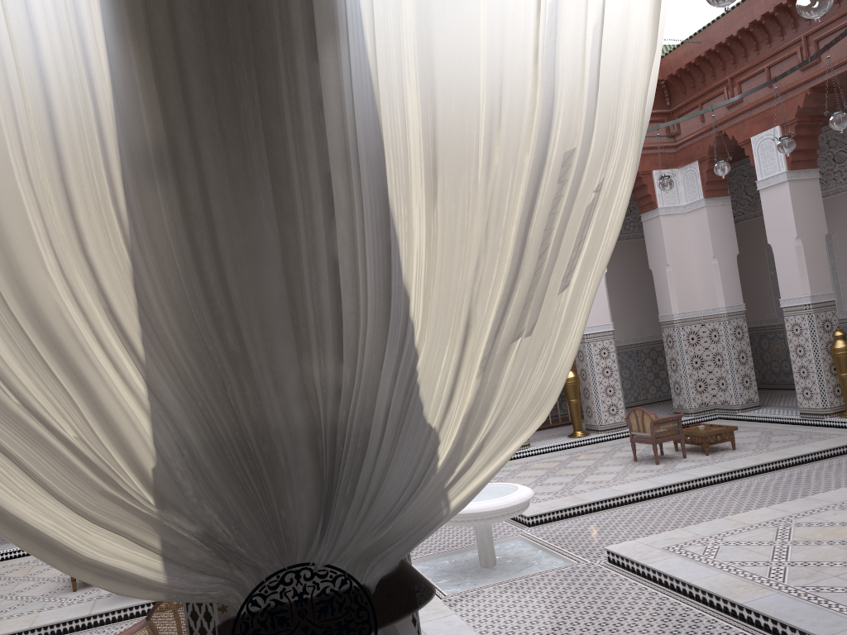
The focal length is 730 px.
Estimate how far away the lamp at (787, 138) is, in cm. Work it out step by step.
Edges: (776, 84), (779, 153)
Real size: about 31.6 cm
Apparent size = sqrt((779 - 776)^2 + (153 - 84)^2) = 69 px
Distance from the camera = focal length * real size / apparent size = 730 * 31.6 / 69 = 334.3 cm
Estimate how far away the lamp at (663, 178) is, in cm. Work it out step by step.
Edges: (659, 134), (662, 191)
Real size: about 30.5 cm
Apparent size = sqrt((662 - 659)^2 + (191 - 134)^2) = 57 px
Distance from the camera = focal length * real size / apparent size = 730 * 30.5 / 57 = 390.6 cm
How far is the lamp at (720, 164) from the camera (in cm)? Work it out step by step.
Edges: (712, 105), (715, 174)
Real size: about 34.7 cm
Apparent size = sqrt((715 - 712)^2 + (174 - 105)^2) = 69 px
Distance from the camera = focal length * real size / apparent size = 730 * 34.7 / 69 = 367.1 cm
